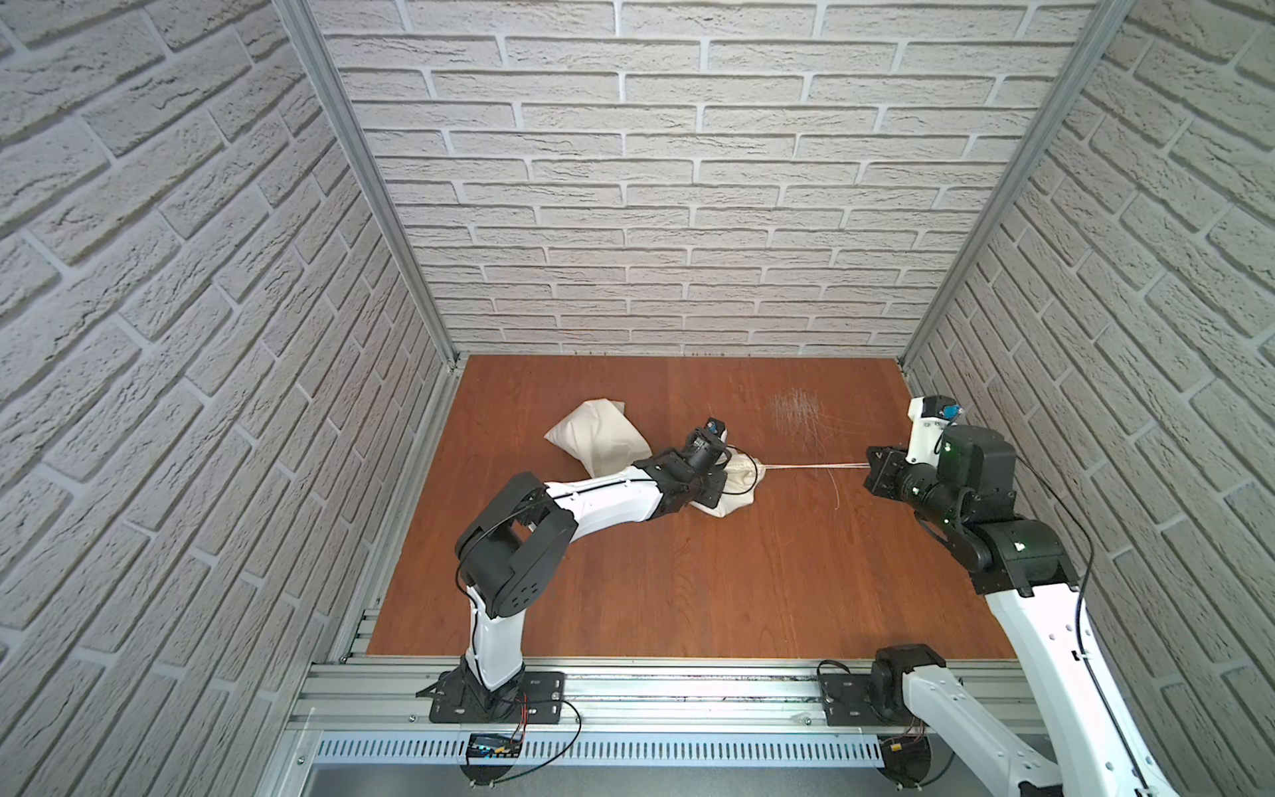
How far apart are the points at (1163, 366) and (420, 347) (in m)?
1.323
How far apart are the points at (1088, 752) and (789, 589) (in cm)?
49.8
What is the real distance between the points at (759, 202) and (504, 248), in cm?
54.0
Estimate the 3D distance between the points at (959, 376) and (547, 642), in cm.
100.8
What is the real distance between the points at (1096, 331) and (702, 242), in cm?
68.2
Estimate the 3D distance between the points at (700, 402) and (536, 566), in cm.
72.3
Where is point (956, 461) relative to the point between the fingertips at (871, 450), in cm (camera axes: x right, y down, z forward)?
-0.1, -0.8, -20.6
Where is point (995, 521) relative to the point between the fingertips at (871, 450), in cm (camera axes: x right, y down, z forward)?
3.5, 5.5, -21.4
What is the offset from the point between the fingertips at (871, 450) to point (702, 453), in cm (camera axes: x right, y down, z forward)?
-25.4, 0.5, 0.0
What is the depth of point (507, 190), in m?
0.931
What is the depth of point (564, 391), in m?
1.166
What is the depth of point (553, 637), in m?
0.816
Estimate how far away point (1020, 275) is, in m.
0.897
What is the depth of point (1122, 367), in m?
0.689
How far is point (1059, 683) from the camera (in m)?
0.413
